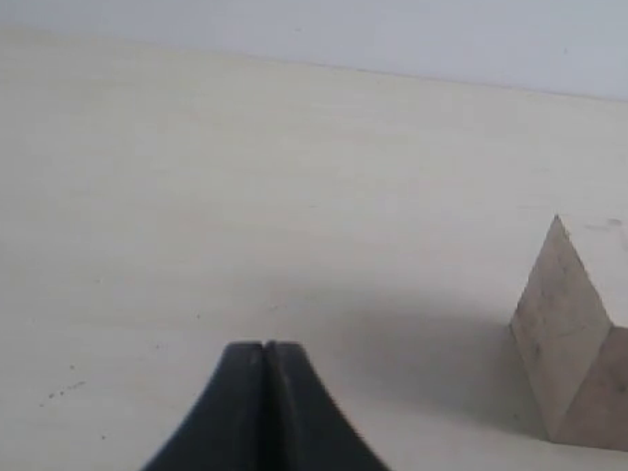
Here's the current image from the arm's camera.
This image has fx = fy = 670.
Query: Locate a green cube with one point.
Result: green cube not found
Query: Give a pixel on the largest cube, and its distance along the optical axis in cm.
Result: (613, 332), 28.3cm
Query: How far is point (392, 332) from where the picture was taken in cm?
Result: 37.3cm
